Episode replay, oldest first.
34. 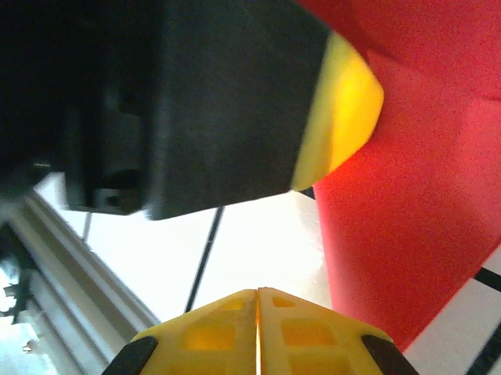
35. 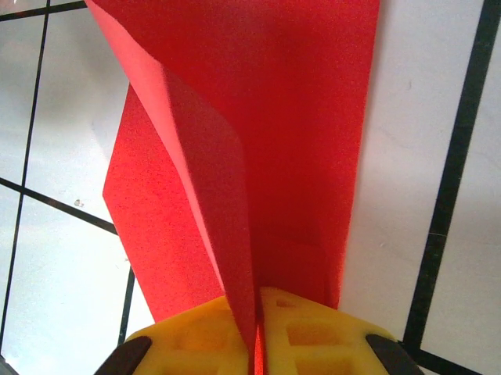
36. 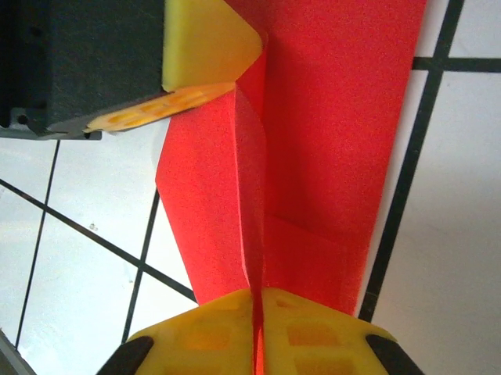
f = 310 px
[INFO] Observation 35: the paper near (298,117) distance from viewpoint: 88 mm
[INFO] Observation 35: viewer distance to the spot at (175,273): 111 mm
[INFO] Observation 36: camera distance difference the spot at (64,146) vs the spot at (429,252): 106 mm
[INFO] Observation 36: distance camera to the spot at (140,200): 151 mm
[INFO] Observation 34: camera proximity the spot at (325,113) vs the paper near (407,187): the spot at (325,113)
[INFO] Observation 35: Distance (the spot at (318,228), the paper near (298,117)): 32 mm
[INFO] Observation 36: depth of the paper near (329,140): 103 mm
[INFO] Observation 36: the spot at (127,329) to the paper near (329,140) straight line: 129 mm
